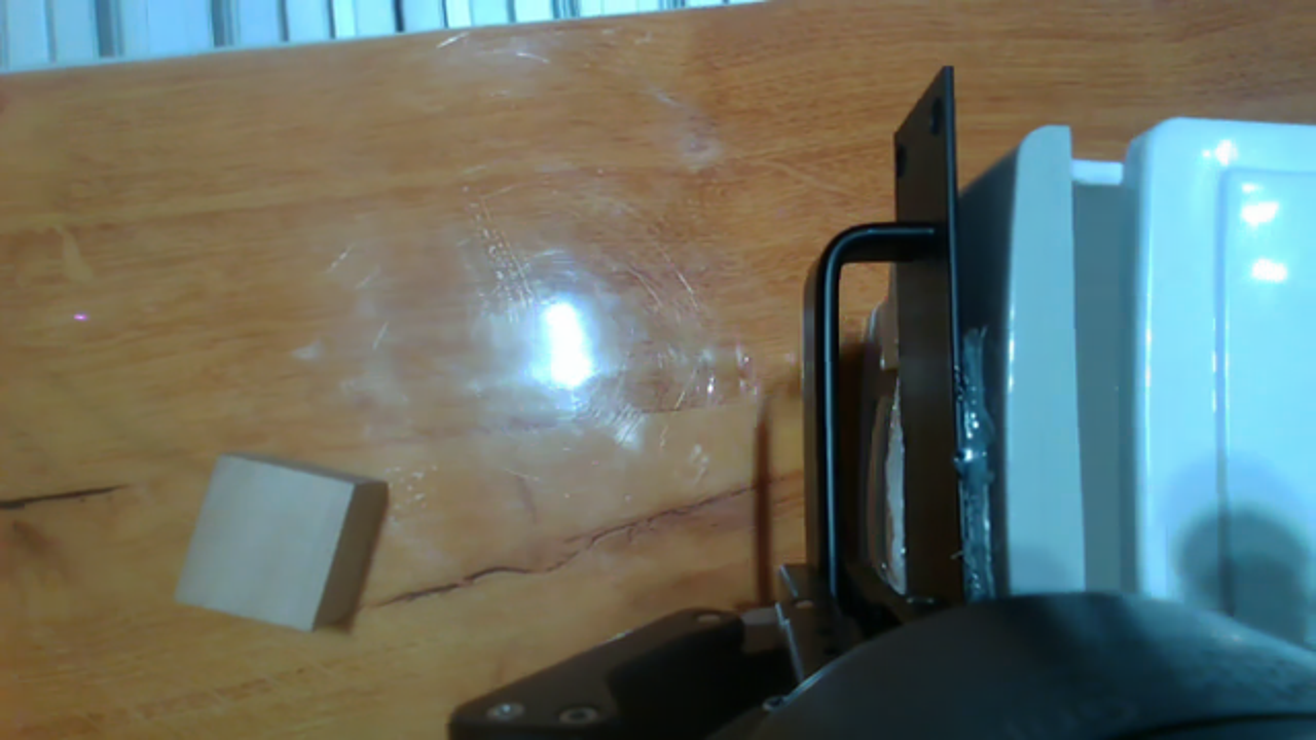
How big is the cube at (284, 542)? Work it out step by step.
Physical size ≈ 6.0 cm
Opposite edges: (198, 522), (366, 561)
Size in the image = √((366 - 198)² + (561 - 522)²) = 172 px
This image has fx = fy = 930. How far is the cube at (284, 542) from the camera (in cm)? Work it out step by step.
Depth = focal length · physical size / size in the image = 930 · 6.0 / 172 = 32.4 cm
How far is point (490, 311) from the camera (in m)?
0.37
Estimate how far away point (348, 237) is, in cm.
37.0
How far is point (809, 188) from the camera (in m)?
0.39
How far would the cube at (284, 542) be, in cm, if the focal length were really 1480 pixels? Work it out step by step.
Depth = focal length · physical size / size in the image = 1480 · 6.0 / 172 = 51.6 cm
